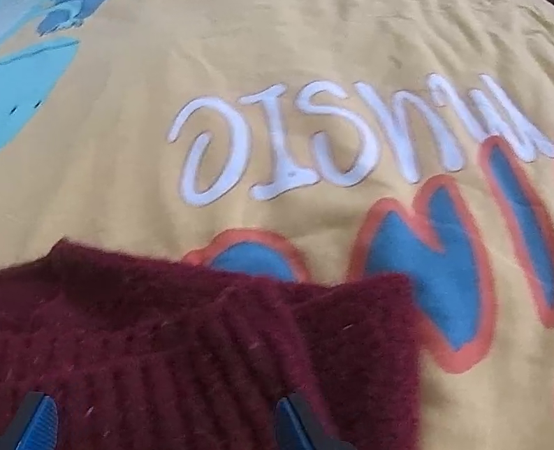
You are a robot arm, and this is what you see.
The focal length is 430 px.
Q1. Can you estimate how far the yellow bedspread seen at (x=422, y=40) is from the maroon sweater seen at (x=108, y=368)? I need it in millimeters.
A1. Best guess: 387mm.

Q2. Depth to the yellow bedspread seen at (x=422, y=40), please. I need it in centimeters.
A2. I'd estimate 37.6cm.

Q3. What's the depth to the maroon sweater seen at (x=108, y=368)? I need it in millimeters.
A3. The camera is 168mm from the maroon sweater seen at (x=108, y=368).

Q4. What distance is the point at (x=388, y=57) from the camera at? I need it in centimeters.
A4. 35.5cm from the camera.

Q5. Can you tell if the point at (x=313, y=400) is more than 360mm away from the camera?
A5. No

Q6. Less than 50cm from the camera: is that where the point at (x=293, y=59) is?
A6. Yes

